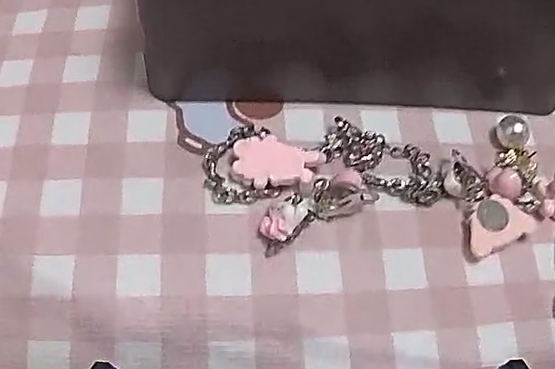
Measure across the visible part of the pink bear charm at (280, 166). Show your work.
Physical span ~ 2.4 cm
Endpoints: (233, 151), (313, 177)
Span in pixels = sqrt((313 - 233)**2 + (177 - 151)**2) = 84 px
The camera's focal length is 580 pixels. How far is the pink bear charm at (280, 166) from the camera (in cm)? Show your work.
Distance from the camera = focal length * physical span / span in pixels = 580 * 2.4 / 84 = 16.6 cm
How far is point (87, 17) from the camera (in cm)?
18.7
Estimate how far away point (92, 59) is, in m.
0.179
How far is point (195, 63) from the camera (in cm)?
16.1
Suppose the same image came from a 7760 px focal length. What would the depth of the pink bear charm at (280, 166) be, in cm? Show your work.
Distance from the camera = focal length * physical span / span in pixels = 7760 * 2.4 / 84 = 221.7 cm
